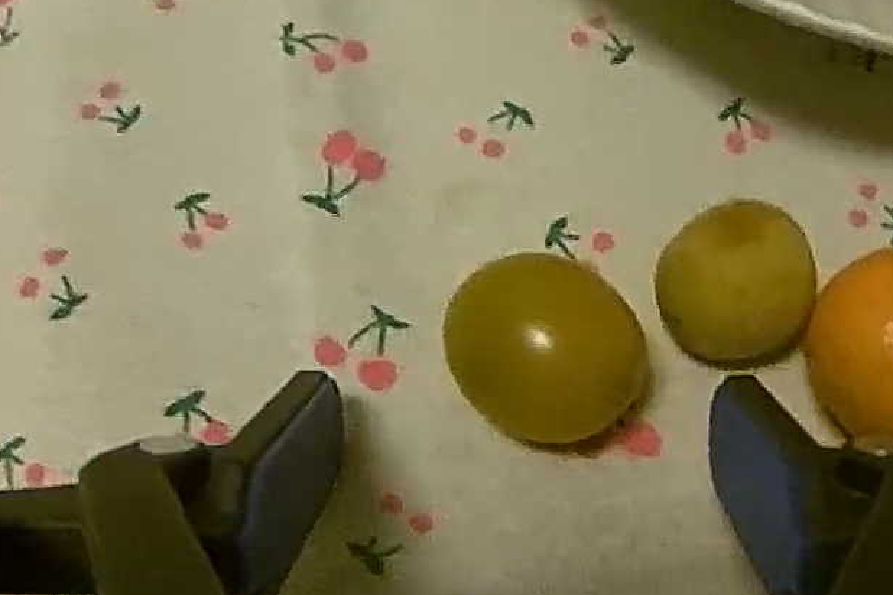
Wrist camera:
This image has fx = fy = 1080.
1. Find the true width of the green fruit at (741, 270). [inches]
1.1 inches
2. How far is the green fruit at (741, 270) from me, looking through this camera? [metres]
0.169 metres
